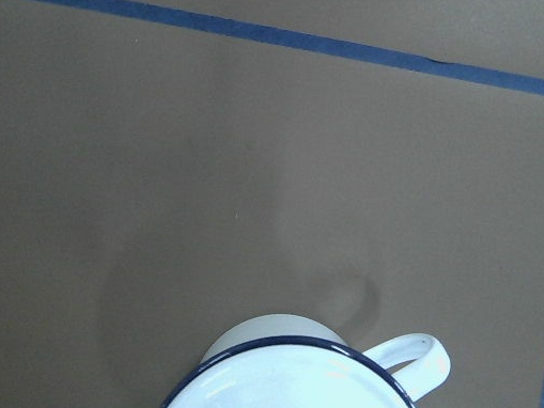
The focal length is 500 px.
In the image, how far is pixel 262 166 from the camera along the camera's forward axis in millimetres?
281

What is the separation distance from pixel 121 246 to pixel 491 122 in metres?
0.222

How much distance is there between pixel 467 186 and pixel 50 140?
236 mm

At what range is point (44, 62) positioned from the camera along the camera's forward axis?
0.282 m

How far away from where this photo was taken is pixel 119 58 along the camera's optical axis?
0.929ft

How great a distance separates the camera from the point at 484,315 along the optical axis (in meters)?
0.278

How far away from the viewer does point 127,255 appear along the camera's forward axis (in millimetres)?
276

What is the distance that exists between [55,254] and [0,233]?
0.103 ft

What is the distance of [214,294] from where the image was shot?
0.905ft

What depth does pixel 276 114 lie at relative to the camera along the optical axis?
28.3 cm

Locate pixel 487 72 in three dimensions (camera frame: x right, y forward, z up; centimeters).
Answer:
(12.6, 28.6, 7.7)

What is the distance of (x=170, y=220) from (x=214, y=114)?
6.4cm

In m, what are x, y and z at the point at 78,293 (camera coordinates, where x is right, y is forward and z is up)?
(-0.105, 0.274, -0.049)

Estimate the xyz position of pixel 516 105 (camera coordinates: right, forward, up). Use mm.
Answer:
(143, 285, 58)

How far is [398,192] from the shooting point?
0.281 meters

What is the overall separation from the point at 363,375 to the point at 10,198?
0.214m

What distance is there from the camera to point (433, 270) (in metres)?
0.279

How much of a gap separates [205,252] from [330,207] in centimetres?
7.5
